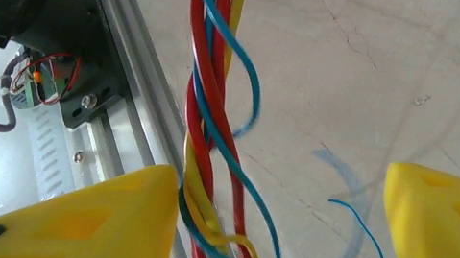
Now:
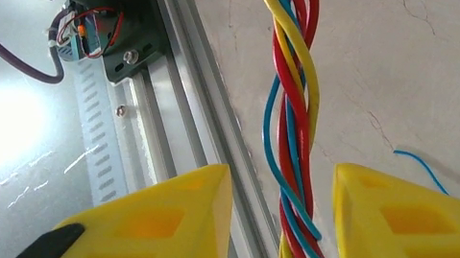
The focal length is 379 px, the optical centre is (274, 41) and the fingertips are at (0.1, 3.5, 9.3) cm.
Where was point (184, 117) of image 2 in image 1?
[144, 159]
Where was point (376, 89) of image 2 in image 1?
[326, 120]
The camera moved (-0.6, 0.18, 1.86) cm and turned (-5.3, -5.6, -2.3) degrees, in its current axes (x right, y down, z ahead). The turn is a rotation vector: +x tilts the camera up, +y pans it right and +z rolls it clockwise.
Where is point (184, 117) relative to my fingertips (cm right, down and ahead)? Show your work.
In image 1: (144, 159)
Lens distortion: small
With the camera's turn undone = (144, 159) rotated by (5.3, 5.6, 2.3) degrees = (183, 115)
Disparity in y = 115 - 117 = -2 px, too small to triangulate
Estimated depth ≈ 31.0 cm
Right of the camera = (x - centre x) × depth / focal length = (184 - 274) × 31.0 / 379 = -7.4 cm
Down from the camera = (y - centre y) × depth / focal length = (117 - 41) × 31.0 / 379 = 6.2 cm
Offset = (right, down, depth) - fingertips = (-7.4, 6.2, 31.0) - (0.1, 3.5, 9.3) = (-7.5, 2.7, 21.7) cm
Between the fingers? no
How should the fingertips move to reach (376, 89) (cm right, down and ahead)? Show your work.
In image 1: (326, 120)
Lens distortion: small, but there's too little parallax to triangulate reliably
Estimated depth ≈ 24.9 cm
Right of the camera = (x - centre x) × depth / focal length = (376 - 274) × 24.9 / 379 = 6.7 cm
Down from the camera = (y - centre y) × depth / focal length = (89 - 41) × 24.9 / 379 = 3.2 cm
Offset = (right, down, depth) - fingertips = (6.7, 3.2, 24.9) - (0.1, 3.5, 9.3) = (6.6, -0.3, 15.6) cm
Between the fingers? no
